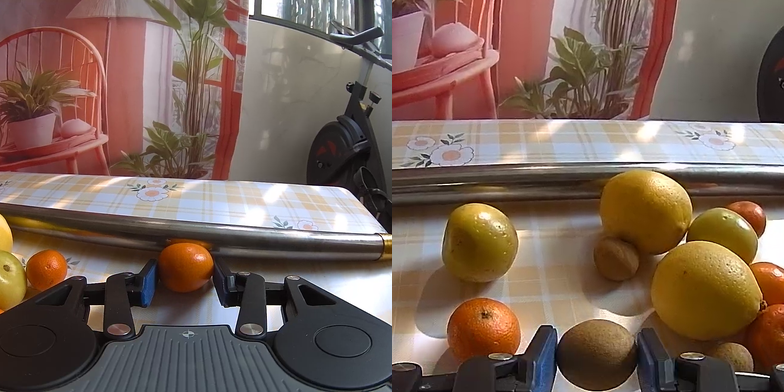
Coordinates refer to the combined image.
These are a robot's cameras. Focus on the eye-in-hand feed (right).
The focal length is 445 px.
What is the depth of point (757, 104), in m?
1.42
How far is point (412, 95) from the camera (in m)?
0.60
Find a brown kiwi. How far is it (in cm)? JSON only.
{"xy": [596, 352], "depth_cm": 13.6}
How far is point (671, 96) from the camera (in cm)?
148.3
